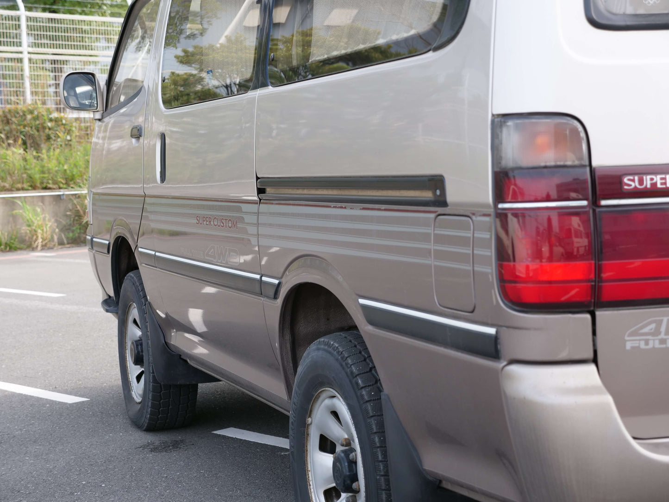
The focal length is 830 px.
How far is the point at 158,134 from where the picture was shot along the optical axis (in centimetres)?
400

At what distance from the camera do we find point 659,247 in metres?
1.85

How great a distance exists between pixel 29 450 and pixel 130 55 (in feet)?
7.53

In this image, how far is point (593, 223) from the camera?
1.84 m

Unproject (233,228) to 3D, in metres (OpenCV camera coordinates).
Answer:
(-0.39, -0.09, 3.23)

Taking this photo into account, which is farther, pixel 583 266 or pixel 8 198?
pixel 8 198

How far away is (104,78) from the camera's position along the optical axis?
1553 cm

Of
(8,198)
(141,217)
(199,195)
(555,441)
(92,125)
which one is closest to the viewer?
(555,441)

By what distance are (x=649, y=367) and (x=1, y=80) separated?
16.6 meters

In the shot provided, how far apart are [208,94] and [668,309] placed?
2.24 meters

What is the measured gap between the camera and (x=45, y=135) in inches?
638

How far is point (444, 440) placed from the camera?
216 cm

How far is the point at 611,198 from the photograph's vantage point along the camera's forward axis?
6.02 ft

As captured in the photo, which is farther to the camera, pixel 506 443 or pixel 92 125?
pixel 92 125

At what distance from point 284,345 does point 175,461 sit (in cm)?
152

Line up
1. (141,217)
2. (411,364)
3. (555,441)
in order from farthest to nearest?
(141,217) → (411,364) → (555,441)

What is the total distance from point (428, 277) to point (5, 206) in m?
12.6

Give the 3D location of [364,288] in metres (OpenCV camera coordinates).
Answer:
(0.09, 0.11, 2.38)

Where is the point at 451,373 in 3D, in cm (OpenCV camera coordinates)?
(29, 30, 205)

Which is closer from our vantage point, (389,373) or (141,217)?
(389,373)

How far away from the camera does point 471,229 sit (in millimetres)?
1934

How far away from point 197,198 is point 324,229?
1.15 m

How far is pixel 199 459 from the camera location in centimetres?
423
